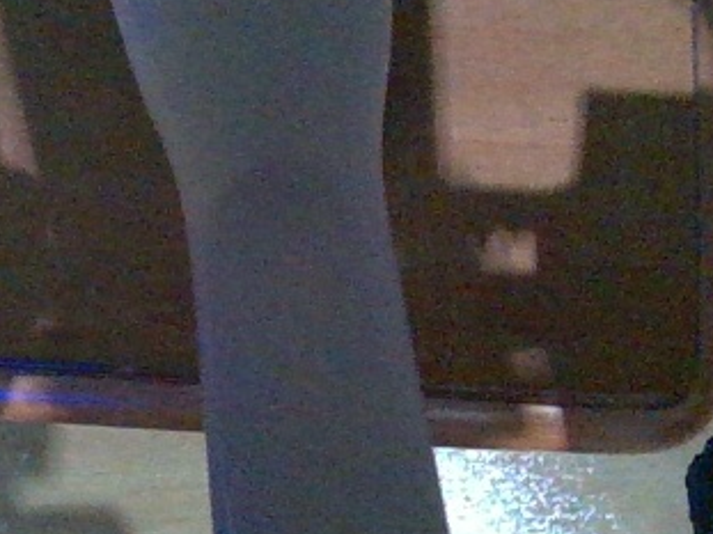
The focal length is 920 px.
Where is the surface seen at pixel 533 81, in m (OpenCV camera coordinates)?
(0.032, -0.034, 0.175)

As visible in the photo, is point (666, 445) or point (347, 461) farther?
point (666, 445)

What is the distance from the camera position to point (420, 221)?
171 mm

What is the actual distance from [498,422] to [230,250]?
0.244 ft

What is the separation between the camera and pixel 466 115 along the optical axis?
0.174m

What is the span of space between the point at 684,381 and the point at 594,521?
539 millimetres

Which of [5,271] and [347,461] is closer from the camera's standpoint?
[347,461]

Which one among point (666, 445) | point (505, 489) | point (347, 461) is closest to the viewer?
point (347, 461)

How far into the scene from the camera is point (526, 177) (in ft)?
0.563

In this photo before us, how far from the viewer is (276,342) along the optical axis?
98mm

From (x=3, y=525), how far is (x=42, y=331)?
1.894ft

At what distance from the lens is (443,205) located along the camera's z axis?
0.561 ft

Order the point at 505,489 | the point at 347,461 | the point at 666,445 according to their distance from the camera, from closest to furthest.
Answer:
the point at 347,461 < the point at 666,445 < the point at 505,489

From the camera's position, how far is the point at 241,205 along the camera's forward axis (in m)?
0.105

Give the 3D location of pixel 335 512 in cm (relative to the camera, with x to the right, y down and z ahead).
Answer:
(-0.2, 2.4, 9.1)

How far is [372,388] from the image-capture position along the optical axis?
98 millimetres

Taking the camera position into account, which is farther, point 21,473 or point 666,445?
point 21,473

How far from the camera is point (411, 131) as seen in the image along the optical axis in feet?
0.568

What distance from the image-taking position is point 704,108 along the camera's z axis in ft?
0.560

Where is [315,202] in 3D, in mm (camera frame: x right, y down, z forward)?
(-5, -7, 106)

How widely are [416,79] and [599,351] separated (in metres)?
0.060

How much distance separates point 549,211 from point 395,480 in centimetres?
8.8

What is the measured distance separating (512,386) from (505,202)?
0.033m
